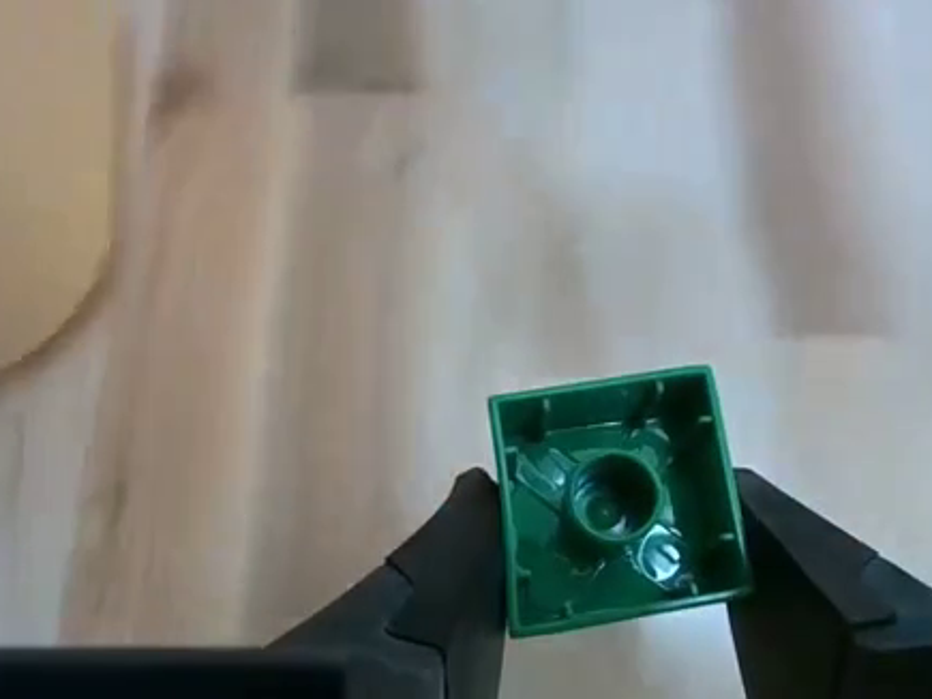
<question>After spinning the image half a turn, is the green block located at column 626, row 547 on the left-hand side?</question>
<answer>yes</answer>
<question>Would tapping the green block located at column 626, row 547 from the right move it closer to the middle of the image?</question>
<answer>yes</answer>
